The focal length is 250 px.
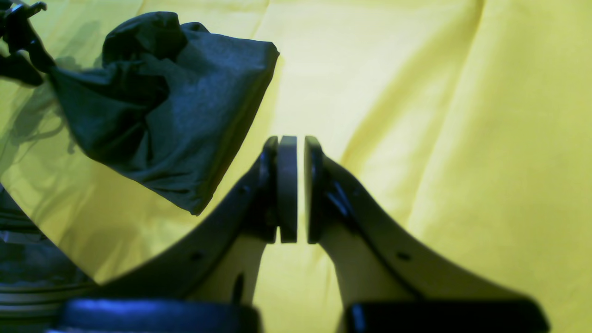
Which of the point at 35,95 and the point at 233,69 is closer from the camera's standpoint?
the point at 233,69

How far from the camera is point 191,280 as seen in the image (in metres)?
0.050

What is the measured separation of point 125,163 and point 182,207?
9.4 centimetres

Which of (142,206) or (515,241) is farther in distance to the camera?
(142,206)

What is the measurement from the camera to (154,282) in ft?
0.163

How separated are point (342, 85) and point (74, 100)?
1.062 feet

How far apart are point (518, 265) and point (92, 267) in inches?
17.04

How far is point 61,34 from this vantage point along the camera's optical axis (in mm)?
447

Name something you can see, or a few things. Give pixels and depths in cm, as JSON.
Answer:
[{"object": "T-shirt", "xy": [162, 106], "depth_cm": 28.8}]

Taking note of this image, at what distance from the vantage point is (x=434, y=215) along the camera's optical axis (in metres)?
0.215

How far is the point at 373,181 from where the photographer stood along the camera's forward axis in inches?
9.29

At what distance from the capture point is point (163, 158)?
0.915 feet

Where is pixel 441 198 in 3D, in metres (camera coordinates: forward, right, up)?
(0.217, 0.124, -0.027)

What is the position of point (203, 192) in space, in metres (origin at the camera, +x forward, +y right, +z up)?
(0.272, -0.100, -0.027)

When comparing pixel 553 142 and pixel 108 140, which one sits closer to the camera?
pixel 553 142

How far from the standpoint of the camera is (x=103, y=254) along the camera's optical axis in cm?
30.3

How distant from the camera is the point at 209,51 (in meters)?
0.290

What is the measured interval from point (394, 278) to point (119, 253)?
0.344 meters
